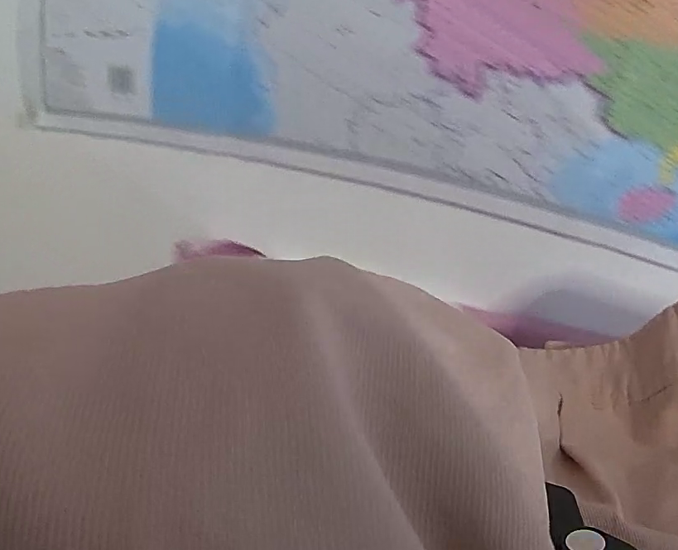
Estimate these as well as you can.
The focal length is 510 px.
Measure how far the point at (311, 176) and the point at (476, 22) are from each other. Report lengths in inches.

5.8 in

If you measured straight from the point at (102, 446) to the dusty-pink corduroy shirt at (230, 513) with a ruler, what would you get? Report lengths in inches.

1.0 in

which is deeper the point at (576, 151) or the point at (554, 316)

the point at (554, 316)

